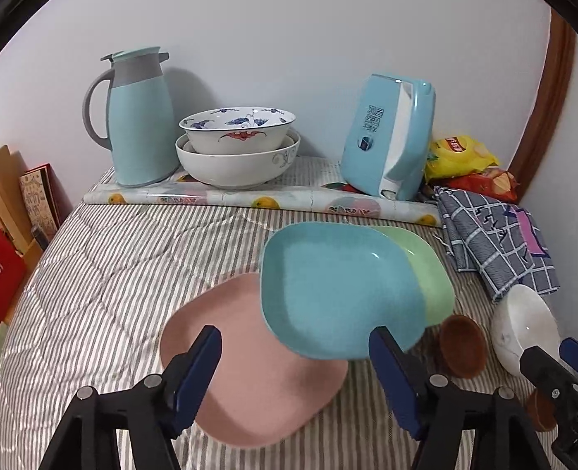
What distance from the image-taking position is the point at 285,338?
171 millimetres

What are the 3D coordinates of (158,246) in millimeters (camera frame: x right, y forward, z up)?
(-168, 295, -11)

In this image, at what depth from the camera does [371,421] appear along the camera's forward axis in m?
0.166

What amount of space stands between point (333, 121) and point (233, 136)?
24.2 cm

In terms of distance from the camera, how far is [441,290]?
0.254 metres

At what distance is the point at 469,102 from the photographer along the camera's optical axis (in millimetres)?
393

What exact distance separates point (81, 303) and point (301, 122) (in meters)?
0.469

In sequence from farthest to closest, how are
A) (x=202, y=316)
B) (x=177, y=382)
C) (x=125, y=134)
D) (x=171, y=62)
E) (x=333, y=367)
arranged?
(x=171, y=62) → (x=125, y=134) → (x=202, y=316) → (x=333, y=367) → (x=177, y=382)

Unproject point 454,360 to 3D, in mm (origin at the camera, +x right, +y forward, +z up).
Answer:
(166, 190, -121)

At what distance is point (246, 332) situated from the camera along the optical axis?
22.0 cm

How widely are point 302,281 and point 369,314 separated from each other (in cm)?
6.8

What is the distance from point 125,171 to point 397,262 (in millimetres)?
433

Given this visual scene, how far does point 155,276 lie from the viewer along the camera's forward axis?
0.862ft

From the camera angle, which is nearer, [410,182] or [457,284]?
[457,284]

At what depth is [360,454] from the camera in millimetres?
144

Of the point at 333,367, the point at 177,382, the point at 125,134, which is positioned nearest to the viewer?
the point at 177,382

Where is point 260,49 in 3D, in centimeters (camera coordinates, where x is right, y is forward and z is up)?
(-5.3, 36.5, 33.6)

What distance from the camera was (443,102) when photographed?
1.335 feet

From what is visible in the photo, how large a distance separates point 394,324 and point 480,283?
219 millimetres

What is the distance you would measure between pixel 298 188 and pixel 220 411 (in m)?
0.305

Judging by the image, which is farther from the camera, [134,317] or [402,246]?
[402,246]

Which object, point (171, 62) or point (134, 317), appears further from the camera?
point (171, 62)

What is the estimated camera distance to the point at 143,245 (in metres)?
0.295
